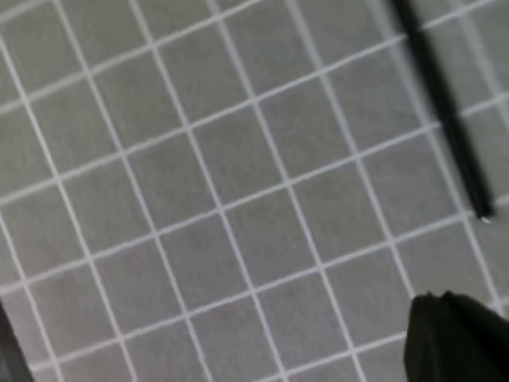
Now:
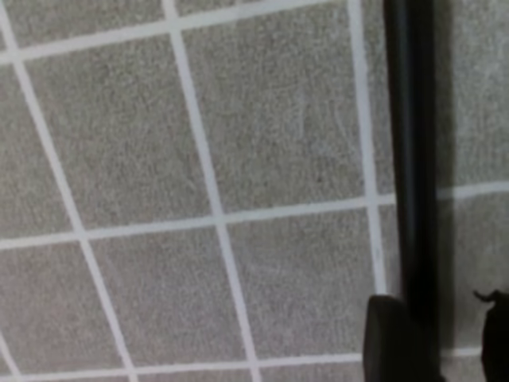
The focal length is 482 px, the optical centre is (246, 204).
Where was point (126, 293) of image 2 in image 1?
[299, 191]
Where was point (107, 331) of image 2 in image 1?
[291, 219]
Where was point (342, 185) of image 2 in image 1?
[391, 103]
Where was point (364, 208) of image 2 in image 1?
[404, 111]
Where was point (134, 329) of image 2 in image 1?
[305, 213]
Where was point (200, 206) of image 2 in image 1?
[328, 132]
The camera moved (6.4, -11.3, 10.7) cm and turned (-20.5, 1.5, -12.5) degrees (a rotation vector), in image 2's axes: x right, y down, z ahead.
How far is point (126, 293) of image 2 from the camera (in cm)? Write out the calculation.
Match in image 1: (299, 191)
Lens distortion: small
Corrected for the turn = (299, 191) rotated by (20.5, -1.5, 12.5) degrees = (311, 22)
Disparity in y = 22 - 293 = -271 px
Pixels from centre = 22 - 204 = -182 px
Depth = (focal length * move down - pixels from centre * move ahead) / disparity = (482 * (-11.3) - (-182) * 10.7) / (-271) = (-5446.6 - (-1947.4)) / (-271) = -3499.2 / (-271) = 12.9 cm
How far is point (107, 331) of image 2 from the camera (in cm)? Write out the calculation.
Match in image 1: (291, 219)
Lens distortion: small
Corrected for the turn = (291, 219) rotated by (20.5, -1.5, 12.5) degrees = (295, 51)
Disparity in y = 51 - 331 = -280 px
Pixels from centre = 51 - 204 = -153 px
Depth = (focal length * move down - pixels from centre * move ahead) / disparity = (482 * (-11.3) - (-153) * 10.7) / (-280) = (-5446.6 - (-1637.1)) / (-280) = -3809.5 / (-280) = 13.6 cm
